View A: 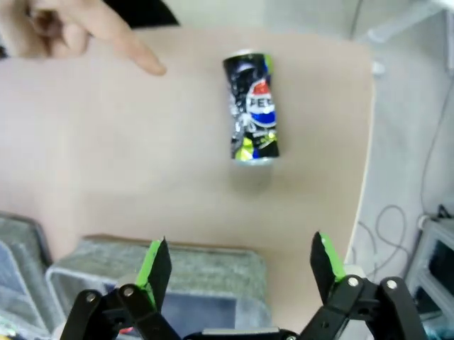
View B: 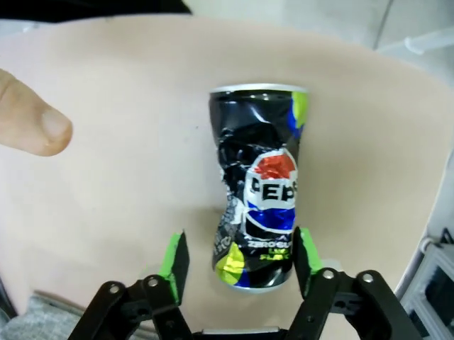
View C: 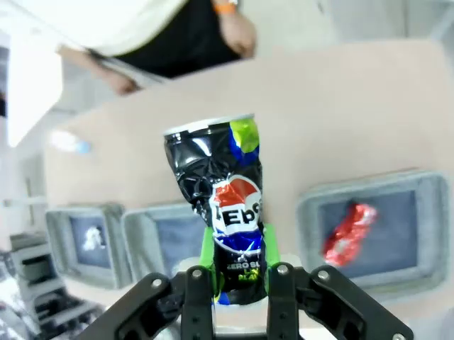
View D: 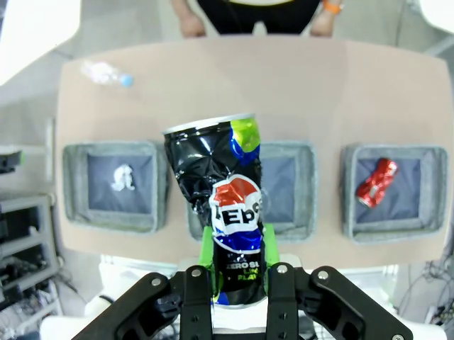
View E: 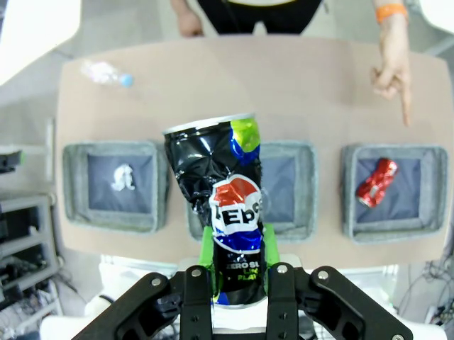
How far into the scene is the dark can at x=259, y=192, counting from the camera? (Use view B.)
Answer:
12.6 cm
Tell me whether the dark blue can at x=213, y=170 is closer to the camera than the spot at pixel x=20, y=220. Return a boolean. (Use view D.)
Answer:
True
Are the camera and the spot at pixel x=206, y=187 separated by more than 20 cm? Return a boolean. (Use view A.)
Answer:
True
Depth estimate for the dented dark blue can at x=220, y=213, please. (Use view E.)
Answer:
12.1 cm
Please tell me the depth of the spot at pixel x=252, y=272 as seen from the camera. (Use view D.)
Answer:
12.5 cm
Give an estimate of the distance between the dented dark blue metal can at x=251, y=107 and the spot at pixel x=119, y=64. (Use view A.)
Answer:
17.8 cm
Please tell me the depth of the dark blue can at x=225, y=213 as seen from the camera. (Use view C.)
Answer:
12.1 cm
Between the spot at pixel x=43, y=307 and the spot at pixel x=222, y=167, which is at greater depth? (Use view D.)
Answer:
The spot at pixel x=43, y=307
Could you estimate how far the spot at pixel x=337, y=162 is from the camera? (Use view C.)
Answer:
46.6 cm
